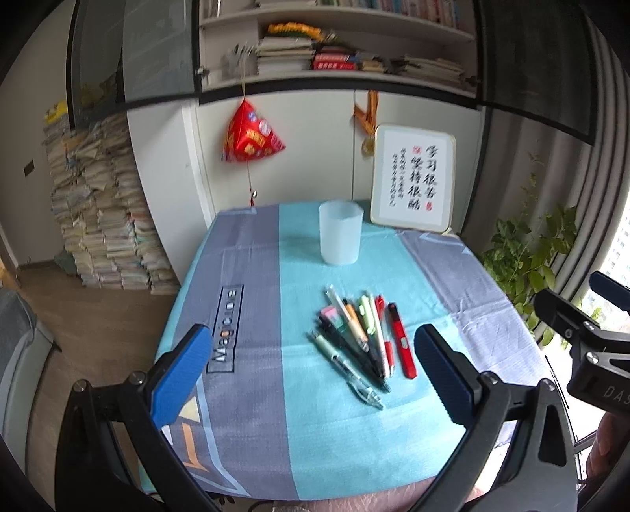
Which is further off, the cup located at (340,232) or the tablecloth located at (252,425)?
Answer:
cup
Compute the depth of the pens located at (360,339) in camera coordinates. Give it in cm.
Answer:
28.8
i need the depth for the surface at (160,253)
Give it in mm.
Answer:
960
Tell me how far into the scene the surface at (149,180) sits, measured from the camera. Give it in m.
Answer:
0.682
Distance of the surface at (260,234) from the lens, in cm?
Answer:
51.9
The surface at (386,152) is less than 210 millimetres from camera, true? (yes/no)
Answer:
no
